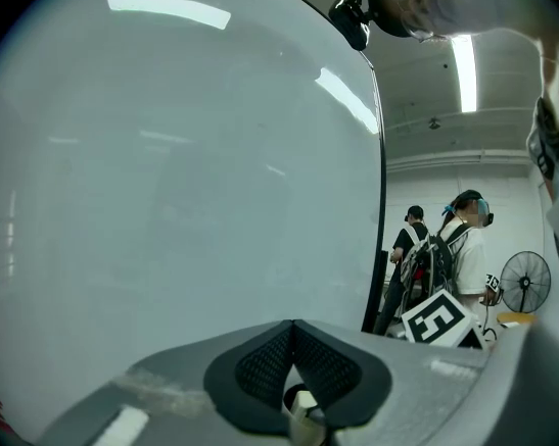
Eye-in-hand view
[INFO] the surface at column 278, row 219 camera depth: 5.9 inches
[INFO] the surface at column 249, row 263 depth: 5.3 inches
[INFO] the surface at column 372, row 232 depth from viewpoint: 9.9 inches
[INFO] the surface at column 212, row 349/the surface at column 240, row 145 farther from lens: The surface at column 240, row 145
[INFO] the surface at column 173, row 113 vs the surface at column 400, row 187 closest: The surface at column 173, row 113
[INFO] est. distance the surface at column 173, row 113 to the surface at column 278, row 219: 5.0 inches
[INFO] estimated 3D distance, the surface at column 400, row 187 to the surface at column 249, row 263: 150.8 inches
